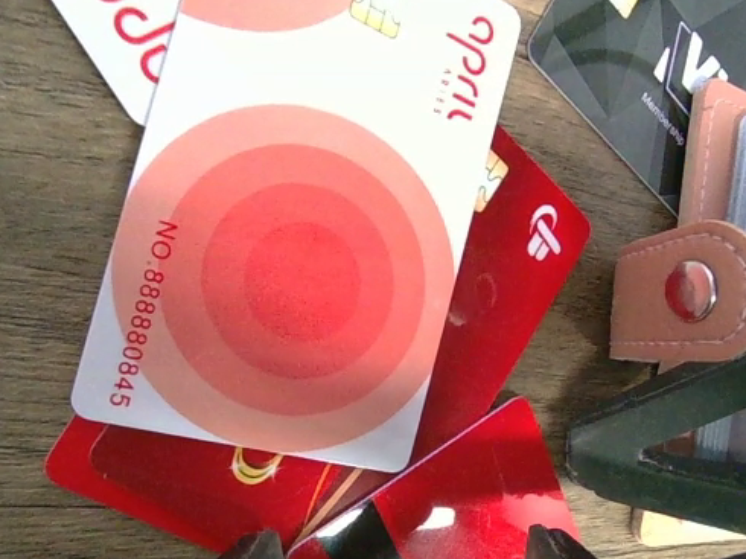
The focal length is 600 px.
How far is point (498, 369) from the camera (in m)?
0.114
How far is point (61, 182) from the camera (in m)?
0.080
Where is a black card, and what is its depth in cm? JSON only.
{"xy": [628, 46], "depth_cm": 12.3}
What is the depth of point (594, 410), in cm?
11.8
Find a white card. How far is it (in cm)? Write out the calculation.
Position in the image: (296, 221)
Edge pixels: (137, 162), (464, 246)
Size in pixels = √((464 - 137)² + (246 - 162)²) = 338 px
True size ≈ 5.4 cm
Depth = focal length × true size / size in pixels = 600 × 5.4 / 338 = 9.6 cm
